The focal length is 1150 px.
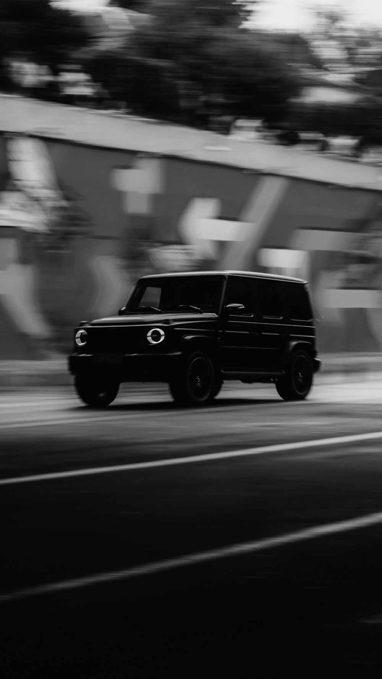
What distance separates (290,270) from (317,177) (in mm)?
2662

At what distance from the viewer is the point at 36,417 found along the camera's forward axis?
13.0 m

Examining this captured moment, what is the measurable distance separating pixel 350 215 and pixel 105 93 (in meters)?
7.06

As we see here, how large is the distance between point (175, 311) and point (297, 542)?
9225mm

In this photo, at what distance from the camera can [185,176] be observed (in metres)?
26.2

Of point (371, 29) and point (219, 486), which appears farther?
point (371, 29)

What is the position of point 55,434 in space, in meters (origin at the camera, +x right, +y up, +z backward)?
(-1.28, -0.90, -10.98)

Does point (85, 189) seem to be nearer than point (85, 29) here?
Yes

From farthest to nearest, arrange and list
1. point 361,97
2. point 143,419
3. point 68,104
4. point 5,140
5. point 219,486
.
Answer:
point 361,97, point 68,104, point 5,140, point 143,419, point 219,486

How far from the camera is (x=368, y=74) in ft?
114

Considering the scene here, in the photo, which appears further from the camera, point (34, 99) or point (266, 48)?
point (266, 48)

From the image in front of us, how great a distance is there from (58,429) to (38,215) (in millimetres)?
12354

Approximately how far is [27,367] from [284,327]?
5.86 metres

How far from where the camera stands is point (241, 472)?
26.8ft

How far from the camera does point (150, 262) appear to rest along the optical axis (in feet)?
82.1

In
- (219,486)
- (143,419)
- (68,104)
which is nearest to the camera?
(219,486)

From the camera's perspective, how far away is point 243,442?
398 inches

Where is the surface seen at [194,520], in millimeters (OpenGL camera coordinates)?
(18, -976, -6227)

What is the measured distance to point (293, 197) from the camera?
94.0 feet

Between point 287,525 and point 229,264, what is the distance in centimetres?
2076

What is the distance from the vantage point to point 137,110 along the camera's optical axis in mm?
29094

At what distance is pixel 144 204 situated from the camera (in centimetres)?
2536

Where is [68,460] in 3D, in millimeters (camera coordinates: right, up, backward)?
(-938, -924, -8820)
